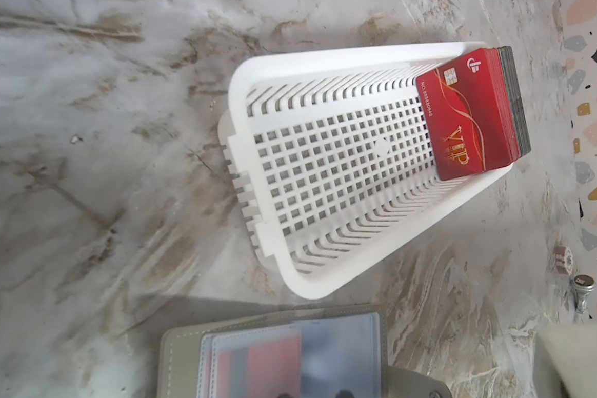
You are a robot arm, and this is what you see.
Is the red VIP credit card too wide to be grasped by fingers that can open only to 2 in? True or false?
true
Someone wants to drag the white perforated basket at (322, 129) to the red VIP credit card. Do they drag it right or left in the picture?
right
